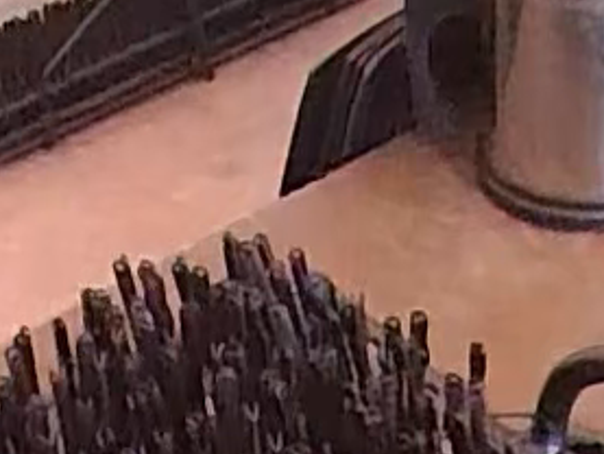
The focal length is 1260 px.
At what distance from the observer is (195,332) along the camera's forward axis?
29.2 centimetres

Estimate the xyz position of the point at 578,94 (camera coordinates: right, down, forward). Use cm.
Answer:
(10.0, -4.8, 46.5)

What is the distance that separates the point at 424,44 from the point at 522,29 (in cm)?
4.7

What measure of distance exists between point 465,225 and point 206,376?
24.0 cm

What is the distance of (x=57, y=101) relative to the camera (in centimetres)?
156.8

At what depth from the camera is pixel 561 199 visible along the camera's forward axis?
49.3 cm

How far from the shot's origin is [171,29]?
5.000ft

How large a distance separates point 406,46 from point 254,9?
1.144m

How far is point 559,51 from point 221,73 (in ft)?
3.844

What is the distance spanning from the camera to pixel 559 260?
48.3cm

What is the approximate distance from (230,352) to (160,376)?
0.054ft

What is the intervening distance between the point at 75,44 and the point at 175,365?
51.91 inches

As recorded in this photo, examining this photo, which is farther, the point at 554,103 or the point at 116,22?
the point at 116,22

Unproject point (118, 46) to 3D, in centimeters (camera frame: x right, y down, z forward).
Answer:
(-22.7, -22.3, 154.7)

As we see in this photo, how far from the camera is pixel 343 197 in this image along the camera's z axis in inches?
20.47

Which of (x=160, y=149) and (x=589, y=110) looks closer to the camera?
(x=589, y=110)

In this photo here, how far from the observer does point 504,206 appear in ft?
1.655

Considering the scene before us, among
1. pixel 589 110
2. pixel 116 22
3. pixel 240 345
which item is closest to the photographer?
pixel 240 345

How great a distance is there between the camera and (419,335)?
11.78 inches

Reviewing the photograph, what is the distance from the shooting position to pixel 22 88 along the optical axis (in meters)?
1.578

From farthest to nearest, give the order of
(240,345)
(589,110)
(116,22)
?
1. (116,22)
2. (589,110)
3. (240,345)

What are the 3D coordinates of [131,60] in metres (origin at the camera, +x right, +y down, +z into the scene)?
(-0.211, -0.207, 1.551)
